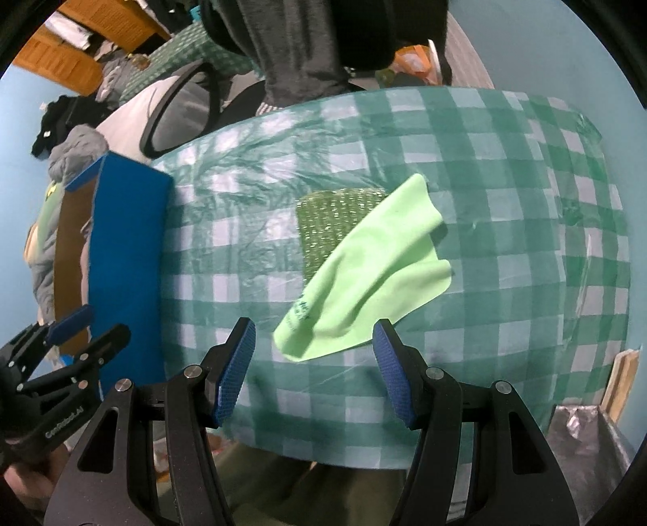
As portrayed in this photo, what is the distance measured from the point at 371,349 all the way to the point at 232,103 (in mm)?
685

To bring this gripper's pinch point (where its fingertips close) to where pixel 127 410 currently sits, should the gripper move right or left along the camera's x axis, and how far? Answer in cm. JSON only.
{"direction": "left", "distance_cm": 5.8}

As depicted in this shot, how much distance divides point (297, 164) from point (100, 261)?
0.236 m

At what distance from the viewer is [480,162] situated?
0.584ft

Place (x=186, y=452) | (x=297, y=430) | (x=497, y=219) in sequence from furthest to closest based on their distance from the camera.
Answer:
(x=297, y=430)
(x=497, y=219)
(x=186, y=452)

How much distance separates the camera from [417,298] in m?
0.189

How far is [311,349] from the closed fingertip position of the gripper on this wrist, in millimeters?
97

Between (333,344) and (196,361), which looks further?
(196,361)

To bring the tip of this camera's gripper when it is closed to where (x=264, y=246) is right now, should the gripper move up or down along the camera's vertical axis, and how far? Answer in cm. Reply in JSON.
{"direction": "up", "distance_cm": 5.2}

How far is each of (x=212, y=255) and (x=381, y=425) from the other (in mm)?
247

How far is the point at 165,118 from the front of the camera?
0.801 metres

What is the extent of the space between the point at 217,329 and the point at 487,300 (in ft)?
0.874

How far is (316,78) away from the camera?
42.5cm

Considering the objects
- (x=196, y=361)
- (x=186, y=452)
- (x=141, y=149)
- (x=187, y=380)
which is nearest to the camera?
(x=186, y=452)

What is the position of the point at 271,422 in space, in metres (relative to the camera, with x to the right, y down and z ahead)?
(-0.045, 0.171, 0.225)

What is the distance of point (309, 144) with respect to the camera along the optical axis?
0.232 metres

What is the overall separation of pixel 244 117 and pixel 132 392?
0.642 meters

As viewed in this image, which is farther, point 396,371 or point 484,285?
point 484,285

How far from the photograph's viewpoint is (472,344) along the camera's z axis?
0.569 feet

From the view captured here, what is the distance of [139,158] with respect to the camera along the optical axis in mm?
746

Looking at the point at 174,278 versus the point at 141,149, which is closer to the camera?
the point at 174,278

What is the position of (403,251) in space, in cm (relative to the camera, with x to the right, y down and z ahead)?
(6.8, -0.9, 17.9)

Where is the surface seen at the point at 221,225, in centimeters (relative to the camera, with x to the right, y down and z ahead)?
(-10.0, -4.0, 25.8)

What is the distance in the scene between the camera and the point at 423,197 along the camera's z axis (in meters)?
0.190

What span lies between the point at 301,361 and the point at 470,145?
0.852ft

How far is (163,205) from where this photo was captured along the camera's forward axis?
28.6 centimetres

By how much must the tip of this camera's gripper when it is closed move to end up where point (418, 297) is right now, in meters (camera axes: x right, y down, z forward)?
(0.084, -0.008, 0.059)
